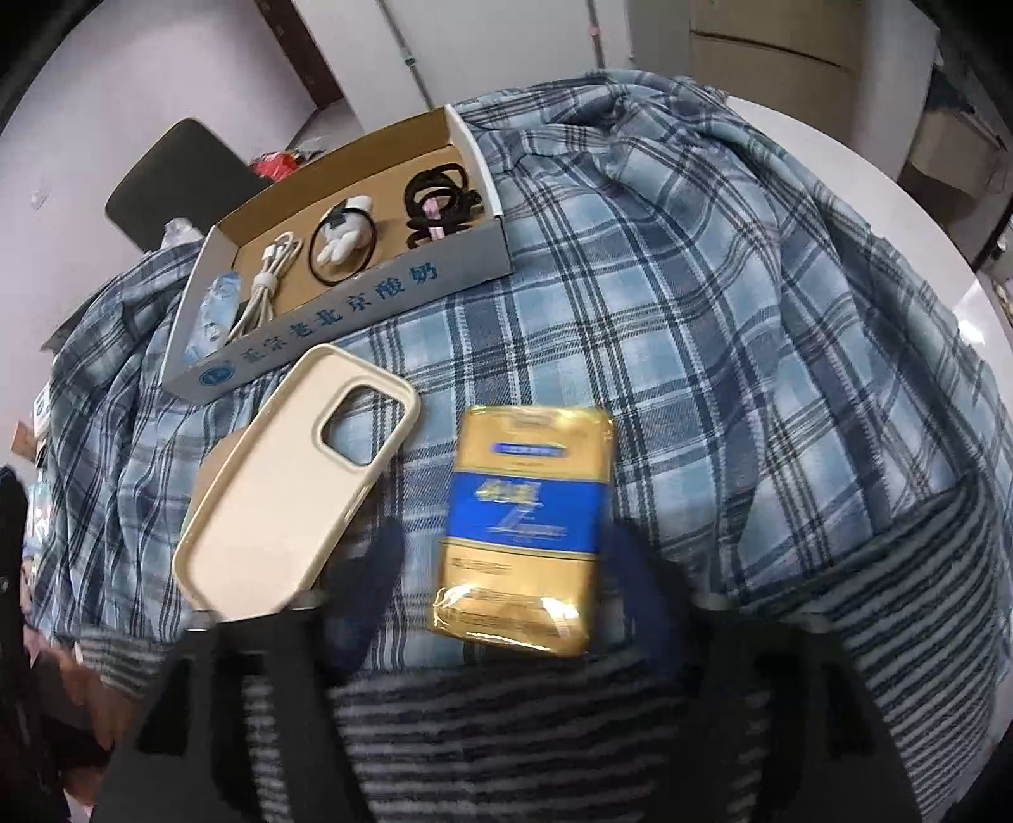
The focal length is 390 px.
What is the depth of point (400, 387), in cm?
17.7
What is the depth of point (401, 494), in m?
0.164
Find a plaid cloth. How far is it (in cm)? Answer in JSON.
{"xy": [789, 390], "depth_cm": 14.0}
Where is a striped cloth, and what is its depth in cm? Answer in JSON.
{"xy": [539, 738], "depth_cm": 9.2}
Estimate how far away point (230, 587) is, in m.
0.133
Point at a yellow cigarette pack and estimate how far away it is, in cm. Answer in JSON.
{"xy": [532, 470], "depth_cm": 12.3}
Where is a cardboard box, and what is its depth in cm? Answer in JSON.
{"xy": [402, 278], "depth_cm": 17.8}
